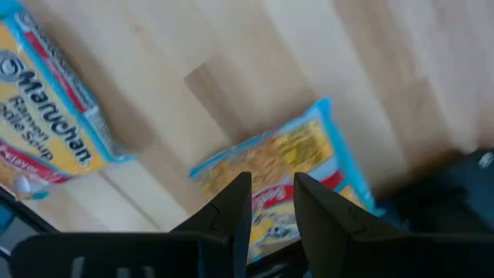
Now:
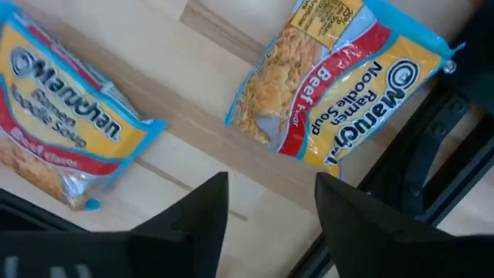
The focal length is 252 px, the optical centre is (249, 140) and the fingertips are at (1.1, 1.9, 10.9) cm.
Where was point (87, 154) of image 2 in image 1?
[50, 166]
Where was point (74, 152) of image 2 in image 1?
[37, 161]
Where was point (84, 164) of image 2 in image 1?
[44, 173]
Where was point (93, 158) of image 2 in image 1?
[55, 171]
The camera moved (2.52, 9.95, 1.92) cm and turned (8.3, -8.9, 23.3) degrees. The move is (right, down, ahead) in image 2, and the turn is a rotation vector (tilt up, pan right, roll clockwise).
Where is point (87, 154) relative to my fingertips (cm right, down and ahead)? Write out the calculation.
Match in image 1: (50, 166)
Lens distortion: small
With the camera's turn undone = (50, 166) rotated by (-8.3, 8.9, -23.3) degrees = (130, 264)
Parallax in y = 264 - 154 = 110 px
Pixels from centre = 264 - 140 = 124 px
Depth = (focal length × move down - pixels from centre × move ahead) / parallax = (252 × 9.95 - 124 × 1.92) / 110 = (2507.4 - 238.08) / 110 = 2269.32 / 110 = 20.6 cm
Right of the camera ≈ -13.5 cm
Down from the camera ≈ 1.2 cm
From the fingertips = (right, down, depth) - fingertips = (-13.5, 1.2, 20.6) - (1.1, 1.9, 10.9) = (-14.6, -0.7, 9.7) cm
Between the fingers? no
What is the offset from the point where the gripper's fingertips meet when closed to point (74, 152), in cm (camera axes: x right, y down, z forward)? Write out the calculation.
Match in image 1: (37, 161)
Lens distortion: small
With the camera's turn undone = (37, 161) rotated by (-8.3, 8.9, -23.3) degrees = (118, 264)
Parallax in y = 264 - 152 = 112 px
Pixels from centre = 264 - 140 = 124 px
Depth = (focal length × move down - pixels from centre × move ahead) / parallax = (252 × 9.95 - 124 × 1.92) / 112 = (2507.4 - 238.08) / 112 = 2269.32 / 112 = 20.3 cm
Right of the camera ≈ -14.4 cm
Down from the camera ≈ 1.0 cm
From the fingertips = (right, down, depth) - fingertips = (-14.4, 1.0, 20.3) - (1.1, 1.9, 10.9) = (-15.5, -0.9, 9.4) cm
Between the fingers? no
